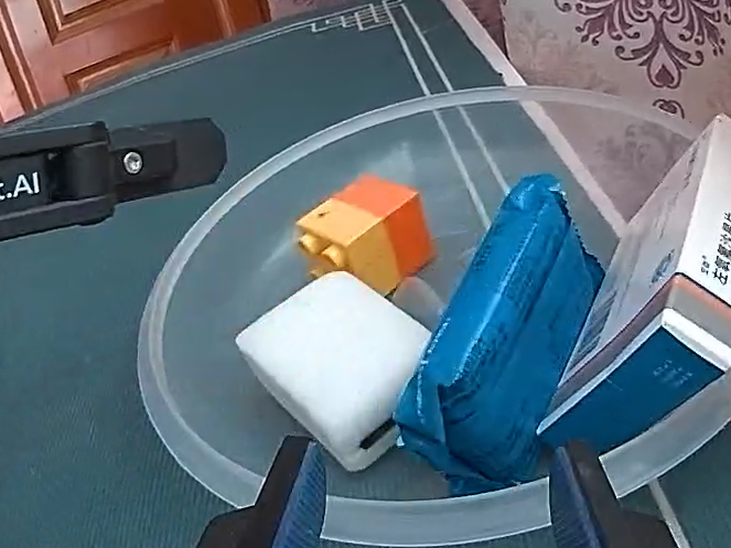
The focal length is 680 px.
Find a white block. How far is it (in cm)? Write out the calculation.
Location: (335, 348)
Endpoints: (291, 414), (398, 308)
Apparent size = sqrt((398 - 291)^2 + (414 - 308)^2) = 151 px
Real size ≈ 4.6 cm
Depth = focal length * real size / apparent size = 680 * 4.6 / 151 = 20.7 cm
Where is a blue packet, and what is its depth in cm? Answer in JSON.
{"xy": [476, 398], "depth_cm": 16.8}
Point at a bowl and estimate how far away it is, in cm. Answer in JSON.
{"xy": [471, 144], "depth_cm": 31.3}
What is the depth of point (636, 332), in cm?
15.3
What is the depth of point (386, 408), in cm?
19.1
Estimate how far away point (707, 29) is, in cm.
32.2
